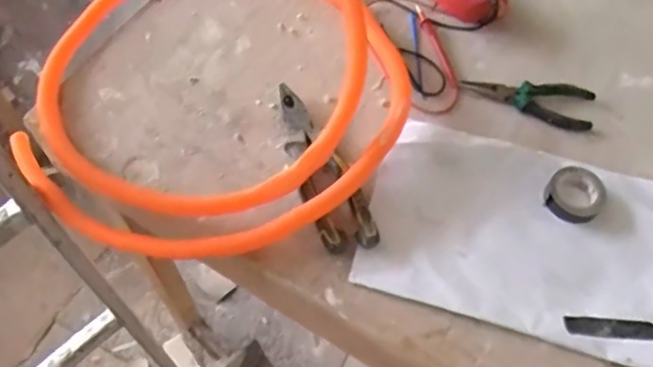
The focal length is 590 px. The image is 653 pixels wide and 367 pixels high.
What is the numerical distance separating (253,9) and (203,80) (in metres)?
0.123

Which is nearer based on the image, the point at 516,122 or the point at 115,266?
the point at 516,122

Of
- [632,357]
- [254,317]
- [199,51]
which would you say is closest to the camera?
[632,357]

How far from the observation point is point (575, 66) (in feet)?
2.311

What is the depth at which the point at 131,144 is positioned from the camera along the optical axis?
63.5 cm

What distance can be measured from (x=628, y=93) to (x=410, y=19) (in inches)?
10.66

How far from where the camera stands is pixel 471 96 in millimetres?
676

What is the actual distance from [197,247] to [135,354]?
33.21 inches

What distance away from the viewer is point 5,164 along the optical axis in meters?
0.590

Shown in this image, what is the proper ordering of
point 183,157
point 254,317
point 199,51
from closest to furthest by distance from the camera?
point 183,157 → point 199,51 → point 254,317

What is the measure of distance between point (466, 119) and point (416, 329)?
246 mm

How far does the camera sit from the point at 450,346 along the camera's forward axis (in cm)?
54.6

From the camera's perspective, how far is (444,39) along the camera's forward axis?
72.2 cm

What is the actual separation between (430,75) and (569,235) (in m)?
0.239

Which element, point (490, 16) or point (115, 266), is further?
point (115, 266)

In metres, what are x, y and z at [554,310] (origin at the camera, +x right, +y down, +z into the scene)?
(0.213, 0.119, 0.555)

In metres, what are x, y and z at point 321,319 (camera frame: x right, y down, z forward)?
(-0.005, 0.129, 0.565)

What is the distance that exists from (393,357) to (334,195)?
16.0 cm

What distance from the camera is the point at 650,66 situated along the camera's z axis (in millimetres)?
716

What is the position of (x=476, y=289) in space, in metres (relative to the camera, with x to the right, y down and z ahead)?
(0.143, 0.101, 0.567)

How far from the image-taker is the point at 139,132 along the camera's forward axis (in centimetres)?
64.4

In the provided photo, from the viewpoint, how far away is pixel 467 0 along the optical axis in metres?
0.720
